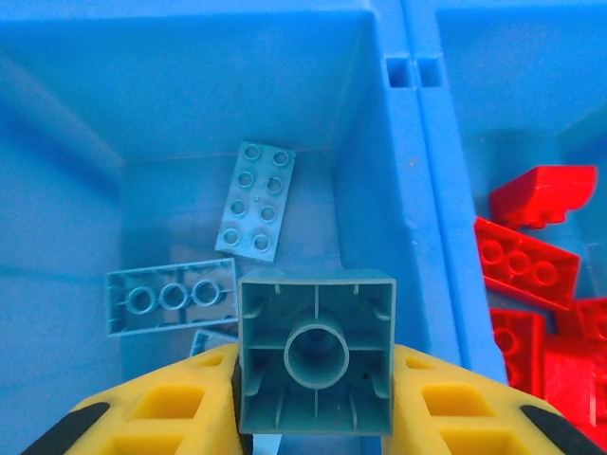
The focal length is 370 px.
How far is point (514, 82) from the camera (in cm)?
17.4
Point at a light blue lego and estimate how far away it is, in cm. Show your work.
Location: (249, 231)
Edge pixels: (243, 256), (269, 146)
Size in the image = sqrt((269 - 243)^2 + (256 - 146)^2) = 113 px
Physical size: about 6.4 cm
Distance from the camera = focal length * physical size / size in the image = 370 * 6.4 / 113 = 21.0 cm
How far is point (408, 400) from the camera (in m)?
0.063
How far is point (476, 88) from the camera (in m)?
0.174
